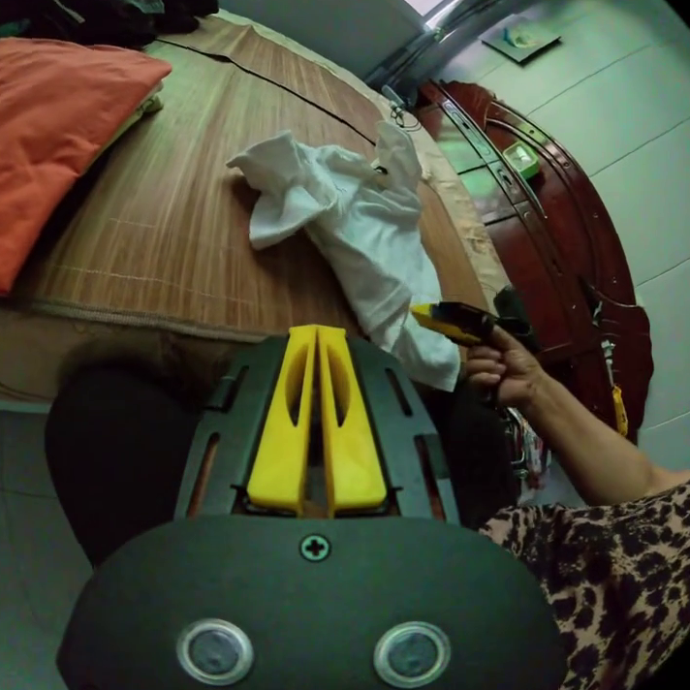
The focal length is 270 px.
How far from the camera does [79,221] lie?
0.713 feet

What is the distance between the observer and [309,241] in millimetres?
491

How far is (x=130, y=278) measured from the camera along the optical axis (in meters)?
0.25

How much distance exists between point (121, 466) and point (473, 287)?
4.014 feet

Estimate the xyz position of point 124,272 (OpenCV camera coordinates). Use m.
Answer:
(-0.259, -0.085, 0.249)

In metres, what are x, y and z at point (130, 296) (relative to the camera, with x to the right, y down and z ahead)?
(-0.243, -0.055, 0.247)

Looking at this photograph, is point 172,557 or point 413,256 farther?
point 413,256

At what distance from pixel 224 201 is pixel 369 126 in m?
1.12

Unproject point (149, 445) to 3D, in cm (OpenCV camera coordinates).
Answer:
(-19.3, 10.4, 21.9)

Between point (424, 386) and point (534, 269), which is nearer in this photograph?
point (424, 386)

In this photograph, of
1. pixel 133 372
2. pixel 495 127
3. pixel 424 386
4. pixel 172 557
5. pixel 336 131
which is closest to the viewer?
pixel 172 557

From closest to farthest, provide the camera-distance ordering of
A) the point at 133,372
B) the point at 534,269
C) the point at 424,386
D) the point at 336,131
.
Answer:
the point at 133,372
the point at 424,386
the point at 336,131
the point at 534,269

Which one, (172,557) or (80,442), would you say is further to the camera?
(80,442)

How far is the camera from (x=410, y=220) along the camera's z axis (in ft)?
2.54

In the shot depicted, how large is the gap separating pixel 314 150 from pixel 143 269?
1.675ft

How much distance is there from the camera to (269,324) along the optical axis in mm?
372

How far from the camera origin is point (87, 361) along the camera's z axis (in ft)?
0.74

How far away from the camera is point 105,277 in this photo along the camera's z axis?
231 millimetres

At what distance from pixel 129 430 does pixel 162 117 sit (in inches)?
22.65

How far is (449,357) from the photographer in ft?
2.19

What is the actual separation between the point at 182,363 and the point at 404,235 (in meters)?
0.70

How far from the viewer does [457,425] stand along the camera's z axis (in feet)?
2.16

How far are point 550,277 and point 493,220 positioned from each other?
1.526ft
